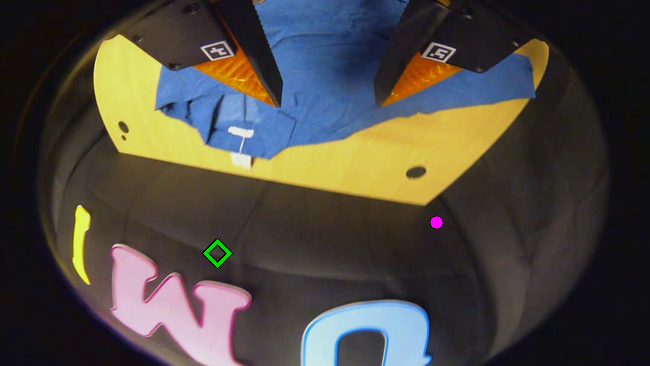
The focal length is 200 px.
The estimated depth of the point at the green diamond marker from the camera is 35 centimetres.
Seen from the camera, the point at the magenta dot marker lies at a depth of 55 centimetres.
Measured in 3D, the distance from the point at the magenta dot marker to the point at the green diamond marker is 63 centimetres.
